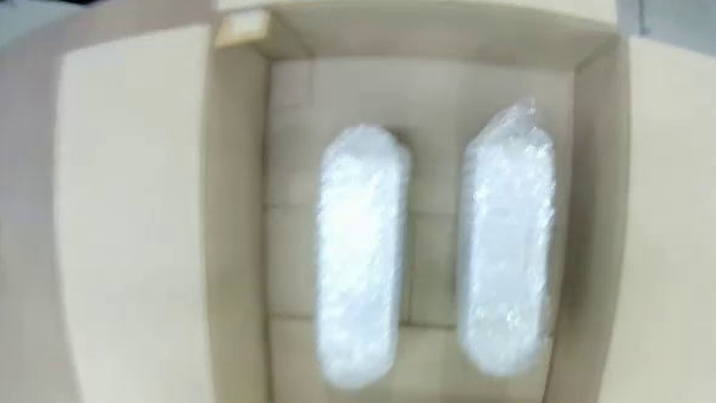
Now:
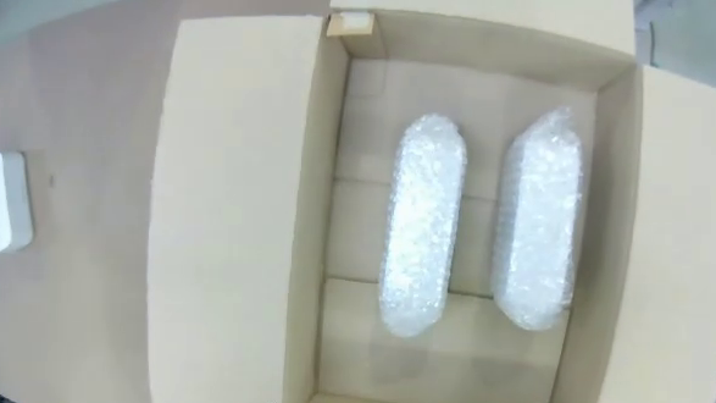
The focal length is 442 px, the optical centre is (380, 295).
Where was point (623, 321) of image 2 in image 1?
[611, 367]
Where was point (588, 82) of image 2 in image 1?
[561, 60]
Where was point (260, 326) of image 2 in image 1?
[186, 392]
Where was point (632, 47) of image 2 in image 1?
[612, 13]
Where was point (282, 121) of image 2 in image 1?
[177, 158]
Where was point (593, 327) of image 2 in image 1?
[577, 366]
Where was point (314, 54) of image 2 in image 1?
[205, 71]
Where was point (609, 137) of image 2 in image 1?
[590, 128]
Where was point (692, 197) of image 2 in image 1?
[697, 205]
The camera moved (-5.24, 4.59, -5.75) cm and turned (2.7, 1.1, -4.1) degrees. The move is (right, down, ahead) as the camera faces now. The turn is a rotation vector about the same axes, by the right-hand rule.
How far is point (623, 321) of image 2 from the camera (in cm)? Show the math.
In image 1: (611, 367)
Lens distortion: too large to triangulate
Estimated depth: about 30.4 cm
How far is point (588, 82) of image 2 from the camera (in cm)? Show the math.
In image 1: (561, 60)
Lens distortion: too large to triangulate
Estimated depth: about 34.6 cm
